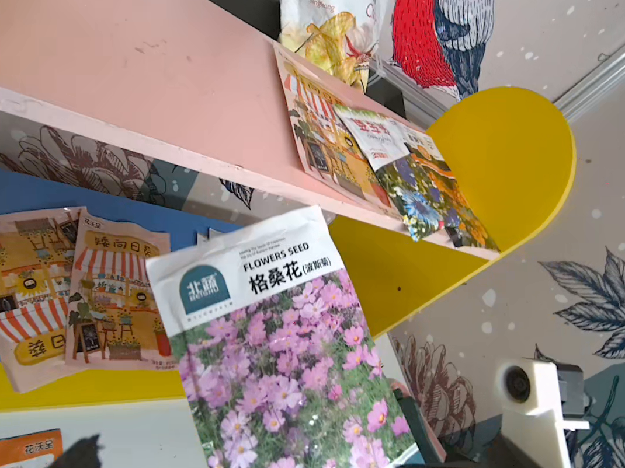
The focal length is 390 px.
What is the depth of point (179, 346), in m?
0.198
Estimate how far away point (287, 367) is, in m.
0.207
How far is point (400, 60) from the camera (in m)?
0.657
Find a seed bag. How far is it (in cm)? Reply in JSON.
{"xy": [306, 438], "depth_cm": 20.1}
